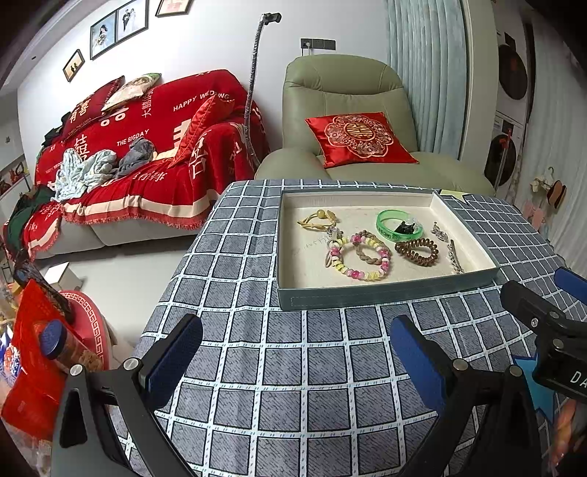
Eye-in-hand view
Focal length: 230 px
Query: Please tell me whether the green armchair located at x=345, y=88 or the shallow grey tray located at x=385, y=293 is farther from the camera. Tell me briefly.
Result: That's the green armchair.
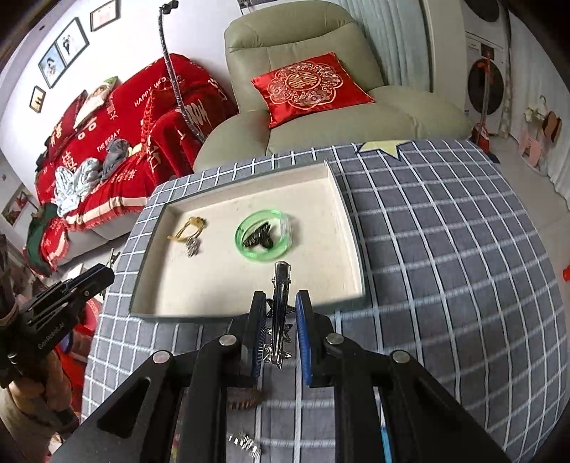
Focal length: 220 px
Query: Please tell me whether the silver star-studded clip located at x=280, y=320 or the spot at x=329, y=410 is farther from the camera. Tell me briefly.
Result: That's the spot at x=329, y=410.
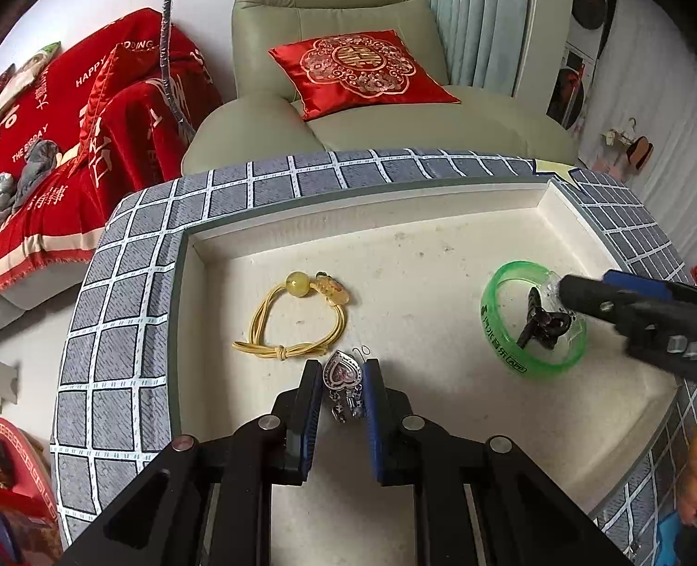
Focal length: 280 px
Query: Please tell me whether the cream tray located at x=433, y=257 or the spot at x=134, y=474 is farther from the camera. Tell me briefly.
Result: That's the cream tray located at x=433, y=257.
